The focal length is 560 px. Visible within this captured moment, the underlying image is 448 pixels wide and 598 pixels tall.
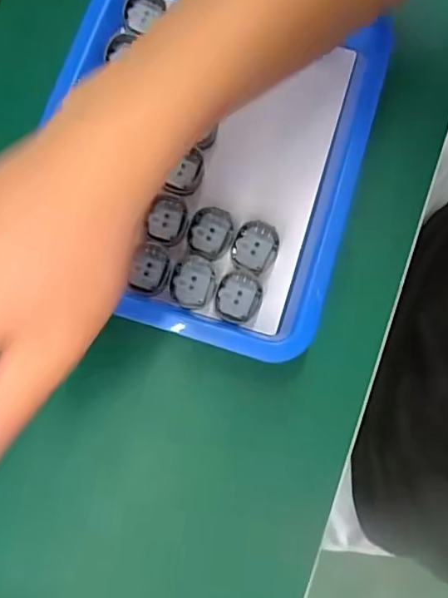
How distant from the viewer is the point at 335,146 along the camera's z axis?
0.318m

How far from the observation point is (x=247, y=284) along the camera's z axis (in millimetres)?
305

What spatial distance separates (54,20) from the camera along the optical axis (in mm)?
652

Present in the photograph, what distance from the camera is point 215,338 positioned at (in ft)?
0.941

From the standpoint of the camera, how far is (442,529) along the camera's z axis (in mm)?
384

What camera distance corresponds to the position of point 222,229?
0.312 metres

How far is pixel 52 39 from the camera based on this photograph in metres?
0.664

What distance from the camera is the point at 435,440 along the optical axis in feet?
1.273
